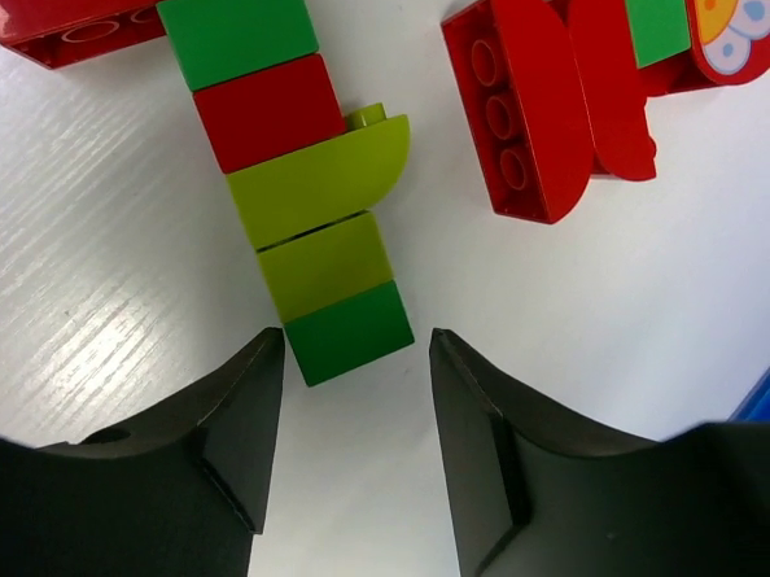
depth at the green end brick near (235,29): 0.115 m.
required lateral move for the green end brick near (235,29): Left.
